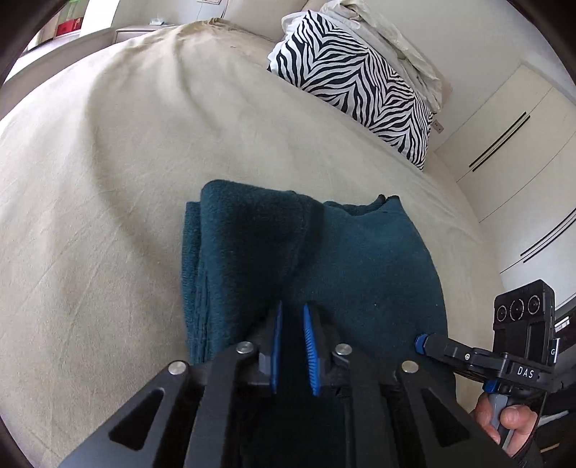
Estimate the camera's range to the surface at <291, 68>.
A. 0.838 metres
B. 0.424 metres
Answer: B
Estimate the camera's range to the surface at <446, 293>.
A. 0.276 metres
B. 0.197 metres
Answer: A
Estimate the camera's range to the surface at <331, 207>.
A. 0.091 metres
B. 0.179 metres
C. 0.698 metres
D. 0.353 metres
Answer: B
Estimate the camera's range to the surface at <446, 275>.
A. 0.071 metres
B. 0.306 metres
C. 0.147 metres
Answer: B
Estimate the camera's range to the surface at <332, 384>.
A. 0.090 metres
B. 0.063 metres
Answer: B
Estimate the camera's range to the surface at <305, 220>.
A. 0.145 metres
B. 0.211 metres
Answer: A
